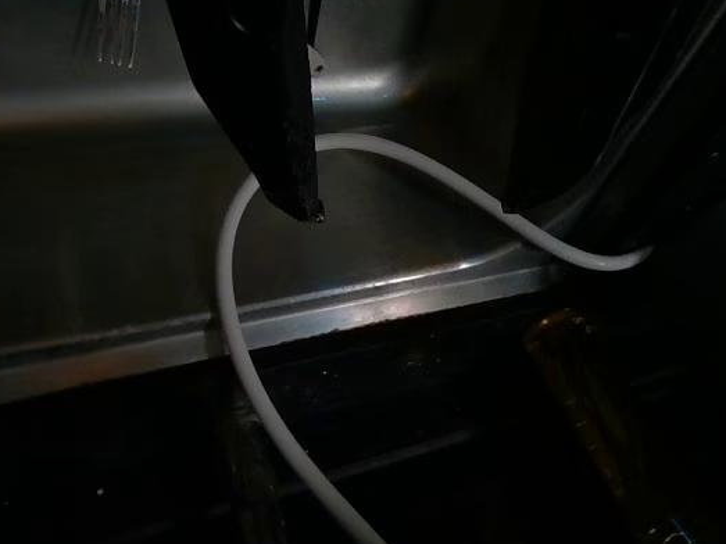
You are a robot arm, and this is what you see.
Question: please estimate depth for the point at (519, 281)
Answer: Approximately 42.1 centimeters

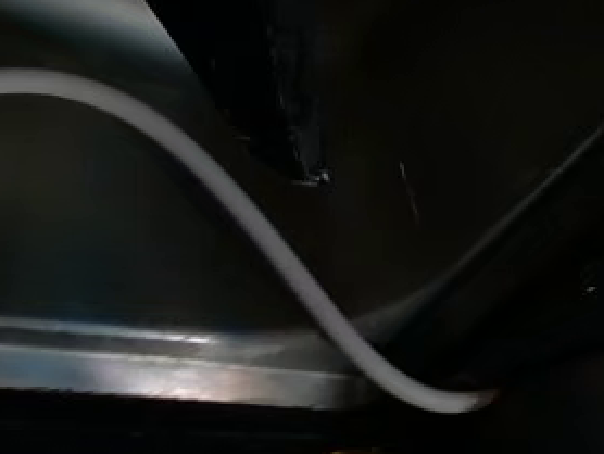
Question: please estimate depth for the point at (392, 359)
Answer: Approximately 42.5 centimeters

